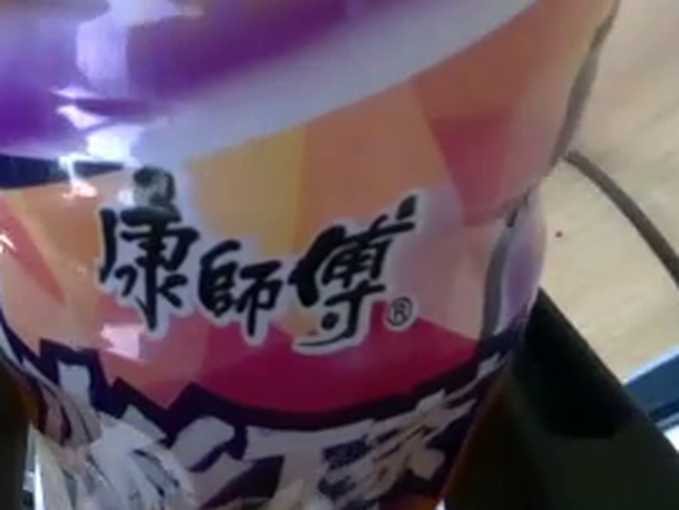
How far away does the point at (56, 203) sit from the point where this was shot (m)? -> Depth: 0.064 metres.
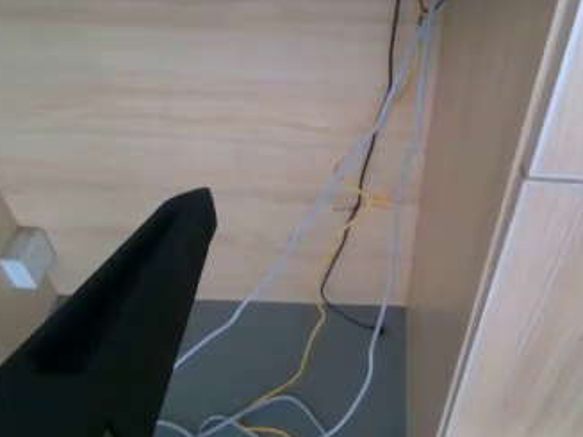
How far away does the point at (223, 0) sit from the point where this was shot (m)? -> Depth: 0.820 metres.
